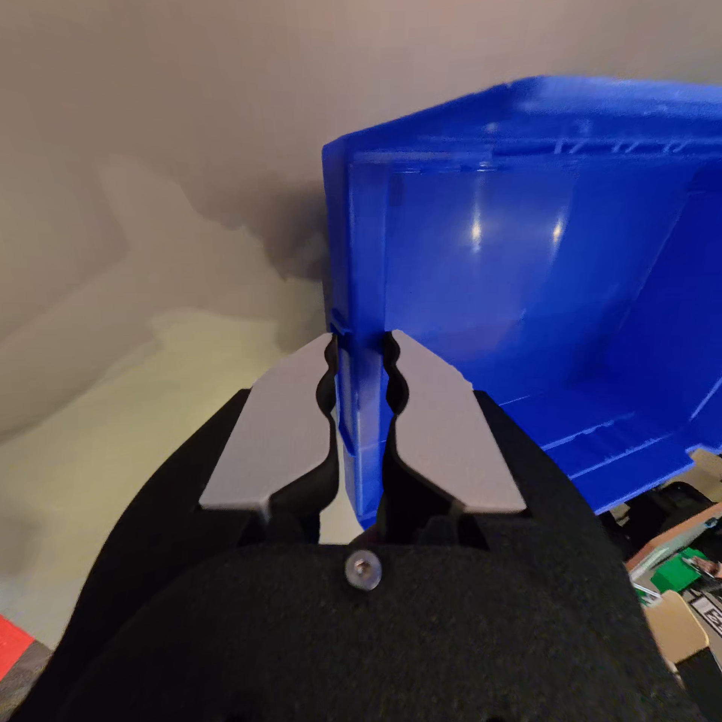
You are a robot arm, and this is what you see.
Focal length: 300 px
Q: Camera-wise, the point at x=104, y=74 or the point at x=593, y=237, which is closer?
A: Pretty sure it's the point at x=104, y=74.
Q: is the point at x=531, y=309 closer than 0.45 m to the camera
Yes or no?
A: yes
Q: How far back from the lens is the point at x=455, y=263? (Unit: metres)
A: The point at x=455, y=263 sits about 0.178 m away.
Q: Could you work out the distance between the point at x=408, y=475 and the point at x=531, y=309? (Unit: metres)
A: Estimated: 0.198 m.
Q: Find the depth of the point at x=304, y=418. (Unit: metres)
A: 0.083 m or so.
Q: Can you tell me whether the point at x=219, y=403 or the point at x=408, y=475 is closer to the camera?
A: The nearer one is the point at x=408, y=475.
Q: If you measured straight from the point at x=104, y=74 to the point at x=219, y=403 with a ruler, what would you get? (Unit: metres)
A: Roughly 0.140 m.
